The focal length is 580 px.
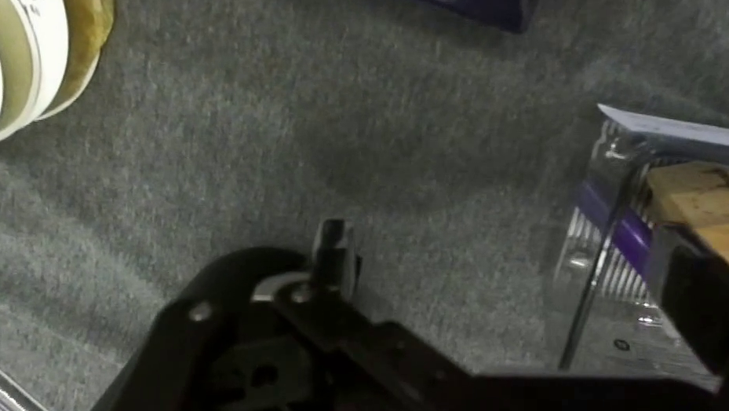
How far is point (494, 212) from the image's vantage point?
24.3cm

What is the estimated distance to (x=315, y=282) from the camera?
0.125 meters

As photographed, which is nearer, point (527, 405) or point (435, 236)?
point (527, 405)

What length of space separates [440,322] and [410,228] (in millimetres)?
51

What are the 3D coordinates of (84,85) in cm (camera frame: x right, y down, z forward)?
(-11.6, -5.0, 24.5)

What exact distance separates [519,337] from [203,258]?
15.2 centimetres

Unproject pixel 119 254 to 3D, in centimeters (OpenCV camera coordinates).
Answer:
(-11.5, 2.3, 28.0)

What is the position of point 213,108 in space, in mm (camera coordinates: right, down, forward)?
(-63, -41, 242)

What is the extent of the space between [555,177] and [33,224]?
0.238 m

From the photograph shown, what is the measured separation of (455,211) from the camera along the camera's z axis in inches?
9.69

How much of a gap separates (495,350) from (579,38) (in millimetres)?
147

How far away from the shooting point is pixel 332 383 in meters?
0.098

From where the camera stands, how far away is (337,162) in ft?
0.800

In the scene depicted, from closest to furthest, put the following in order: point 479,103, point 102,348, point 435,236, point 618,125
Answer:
point 618,125 → point 479,103 → point 435,236 → point 102,348

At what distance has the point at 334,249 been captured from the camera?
0.454 ft

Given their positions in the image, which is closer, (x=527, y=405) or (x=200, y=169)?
(x=527, y=405)

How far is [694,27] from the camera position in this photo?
202 mm

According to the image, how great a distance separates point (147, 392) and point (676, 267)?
0.417 ft

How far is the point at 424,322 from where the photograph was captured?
0.273 m

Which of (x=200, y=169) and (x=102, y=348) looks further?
(x=102, y=348)

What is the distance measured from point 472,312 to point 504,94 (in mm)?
104

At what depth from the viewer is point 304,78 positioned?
9.09 inches

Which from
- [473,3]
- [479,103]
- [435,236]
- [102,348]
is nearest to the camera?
[473,3]
